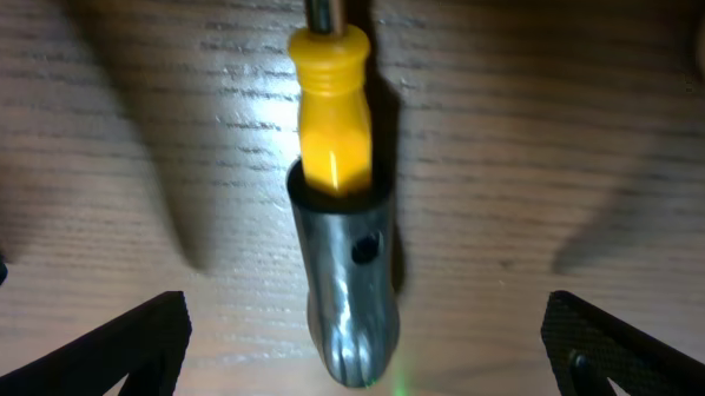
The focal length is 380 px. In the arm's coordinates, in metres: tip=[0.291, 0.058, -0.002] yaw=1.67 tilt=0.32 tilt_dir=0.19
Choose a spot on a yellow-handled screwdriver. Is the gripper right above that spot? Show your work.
Yellow-handled screwdriver: pixel (337, 209)
Where the gripper would land: (362, 322)
Gap right in the image ≈ -0.004 m
Gap up in the image ≈ 0.046 m
Image right, in the arm's axes = (cos(yaw), sin(yaw)) = (cos(1.67), sin(1.67)) = (-0.099, 0.995)
Image up, in the arm's axes = (-sin(yaw), cos(yaw)) = (-0.995, -0.099)
Move = gap right · image right + gap up · image up = -0.004 · (-0.099, 0.995) + 0.046 · (-0.995, -0.099) = (-0.045, -0.009) m
Target = tip + move = (0.291, 0.058) + (-0.045, -0.009) = (0.246, 0.049) m
Distance to move = √((-0.045)² + (-0.009)²) = 0.046 m
Lined up (within 0.02 m)? 0.046 ≥ 0.02, so no
